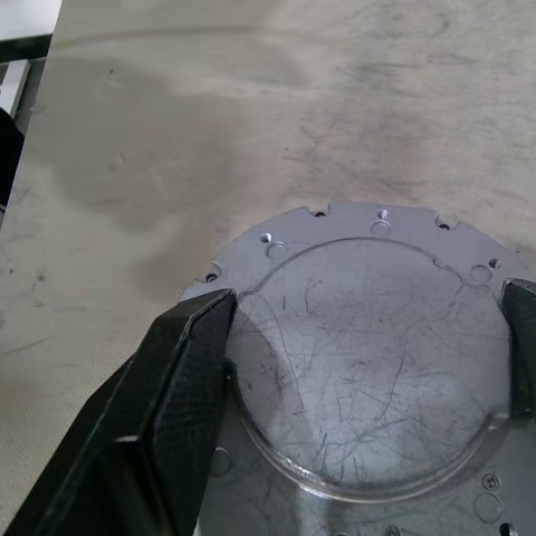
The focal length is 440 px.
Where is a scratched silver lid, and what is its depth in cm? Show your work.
Pixel: (370, 343)
Edges: (242, 406), (524, 268)
Apparent size = sqrt((524 - 242)**2 + (406 - 268)**2) = 314 px
True size ~ 7.2 cm
Depth = focal length * true size / apparent size = 440 * 7.2 / 314 = 10.1 cm
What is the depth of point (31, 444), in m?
0.122
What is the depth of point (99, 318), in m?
0.142
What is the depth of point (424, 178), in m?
0.161
